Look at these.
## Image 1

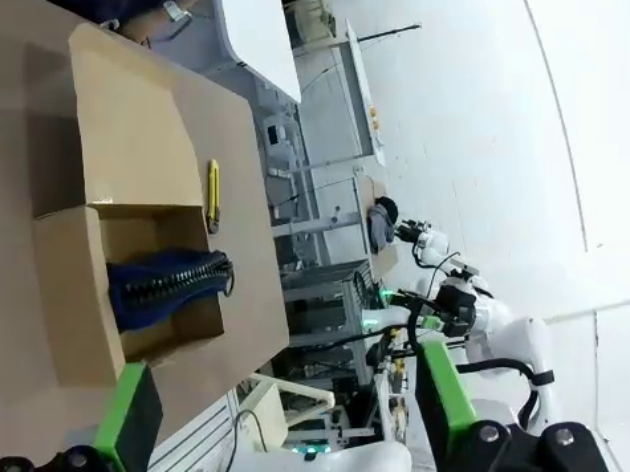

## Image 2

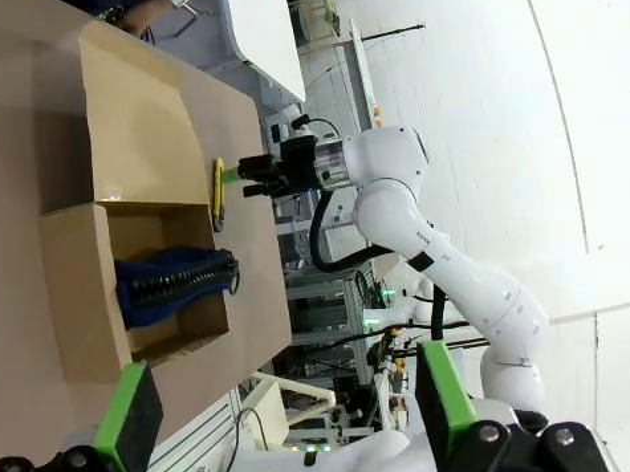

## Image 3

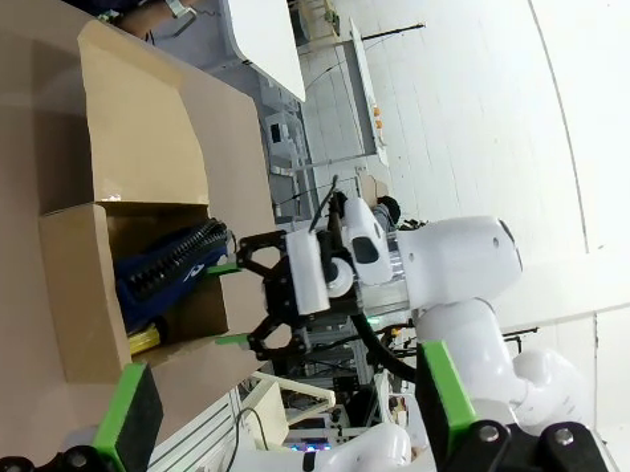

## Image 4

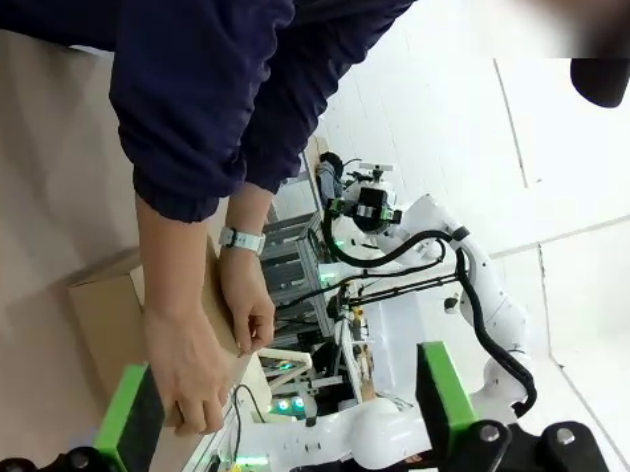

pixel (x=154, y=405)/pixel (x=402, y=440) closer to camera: pixel (x=154, y=405)
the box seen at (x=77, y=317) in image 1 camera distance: 43.2 centimeters
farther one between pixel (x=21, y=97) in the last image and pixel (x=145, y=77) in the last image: pixel (x=21, y=97) in the last image
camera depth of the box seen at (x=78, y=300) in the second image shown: 43.7 centimeters
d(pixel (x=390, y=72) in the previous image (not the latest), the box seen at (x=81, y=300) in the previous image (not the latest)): 412.2 centimeters
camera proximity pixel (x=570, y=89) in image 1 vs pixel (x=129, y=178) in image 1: pixel (x=129, y=178) in image 1
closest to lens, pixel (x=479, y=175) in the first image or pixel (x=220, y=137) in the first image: pixel (x=220, y=137) in the first image
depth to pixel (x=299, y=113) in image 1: 427.2 centimeters
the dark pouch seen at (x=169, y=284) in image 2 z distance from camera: 47.5 centimeters
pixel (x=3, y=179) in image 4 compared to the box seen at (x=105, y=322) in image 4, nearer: pixel (x=3, y=179) in image 4
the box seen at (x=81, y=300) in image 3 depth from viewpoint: 43.6 centimeters
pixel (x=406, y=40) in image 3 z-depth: 408.2 centimeters
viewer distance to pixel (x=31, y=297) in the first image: 43.1 centimeters
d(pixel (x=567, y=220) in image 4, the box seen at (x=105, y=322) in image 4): 436.5 centimeters
